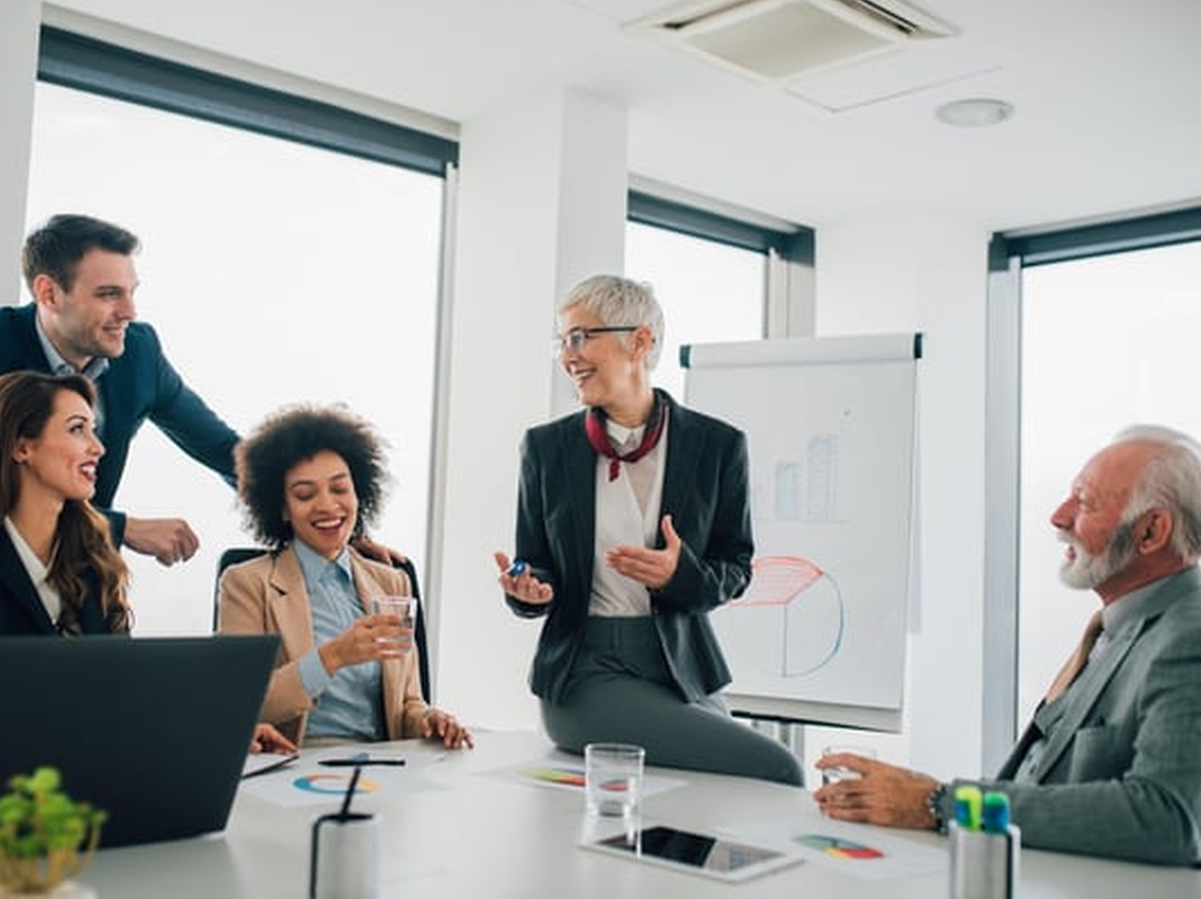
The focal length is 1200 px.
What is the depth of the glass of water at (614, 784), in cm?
161.8
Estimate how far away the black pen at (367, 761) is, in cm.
193.8
